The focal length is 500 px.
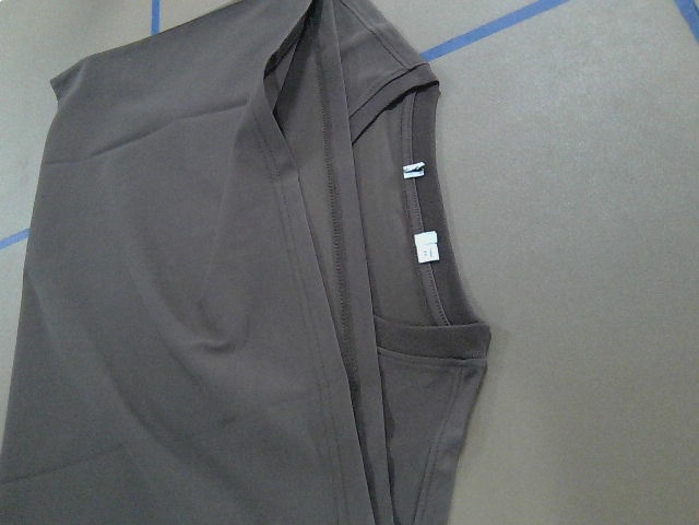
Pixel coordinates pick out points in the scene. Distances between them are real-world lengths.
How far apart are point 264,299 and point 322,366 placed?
0.07 meters

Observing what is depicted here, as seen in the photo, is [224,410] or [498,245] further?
[224,410]

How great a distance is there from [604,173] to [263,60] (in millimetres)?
283

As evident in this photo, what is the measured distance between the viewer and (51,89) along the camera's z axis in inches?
21.45

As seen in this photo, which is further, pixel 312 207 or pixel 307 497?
pixel 312 207

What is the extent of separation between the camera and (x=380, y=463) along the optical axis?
27.2cm

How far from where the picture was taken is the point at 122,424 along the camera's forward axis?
351 millimetres

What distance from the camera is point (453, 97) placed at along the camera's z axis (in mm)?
332

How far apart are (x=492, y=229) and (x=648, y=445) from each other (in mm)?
132

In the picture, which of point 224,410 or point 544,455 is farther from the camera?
point 224,410

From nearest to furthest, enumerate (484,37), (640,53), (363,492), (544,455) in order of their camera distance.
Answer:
(544,455) → (363,492) → (640,53) → (484,37)

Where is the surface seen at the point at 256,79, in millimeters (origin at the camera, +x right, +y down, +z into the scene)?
(-78, -150, 417)

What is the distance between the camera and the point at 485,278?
0.932 ft

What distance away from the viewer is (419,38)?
361 millimetres

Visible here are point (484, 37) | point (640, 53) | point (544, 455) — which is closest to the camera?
point (544, 455)

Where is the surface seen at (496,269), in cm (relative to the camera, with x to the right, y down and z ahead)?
(8.2, 0.5, 28.4)

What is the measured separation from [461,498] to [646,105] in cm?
23.3

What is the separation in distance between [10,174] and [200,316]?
326mm

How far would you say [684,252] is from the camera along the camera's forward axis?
0.813 ft

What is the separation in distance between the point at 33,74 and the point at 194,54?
9.78 inches

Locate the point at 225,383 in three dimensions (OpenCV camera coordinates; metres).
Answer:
(-0.081, 0.079, 0.328)

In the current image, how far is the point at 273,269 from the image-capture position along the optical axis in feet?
1.13

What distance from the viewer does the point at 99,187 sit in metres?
0.45
